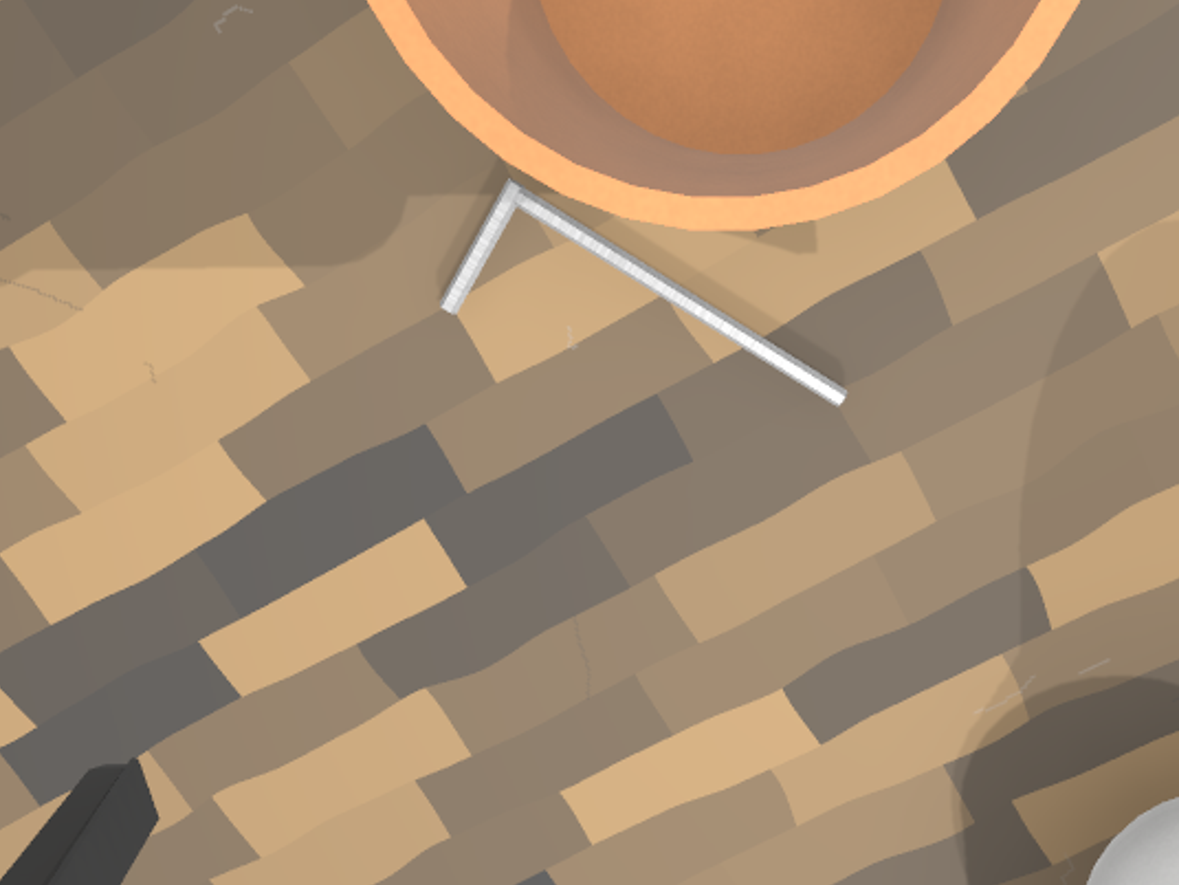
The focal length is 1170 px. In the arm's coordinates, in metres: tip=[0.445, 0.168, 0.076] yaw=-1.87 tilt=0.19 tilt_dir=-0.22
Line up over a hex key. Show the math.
Hex key: at (634, 271)
Where the gripper would land: (763, 450)
Offset right in the image: about -0.020 m
Offset up in the image: about 0.031 m
Image right, in the arm's axes = (cos(yaw), sin(yaw)) = (cos(-1.87), sin(-1.87)) = (-0.295, -0.956)
Image up, in the arm's axes = (-sin(yaw), cos(yaw)) = (0.956, -0.295)
Move = offset right * image right + offset up * image up = -0.020 * (-0.295, -0.956) + 0.031 * (0.956, -0.295) = (0.036, 0.010) m
New position = tip + move = (0.445, 0.168) + (0.036, 0.010) = (0.481, 0.178) m
Distance to move = sqrt(0.036^2 + 0.010^2) = 0.037 m
Lined up before moving (within 0.02 m)? 0.037 >= 0.02, so no
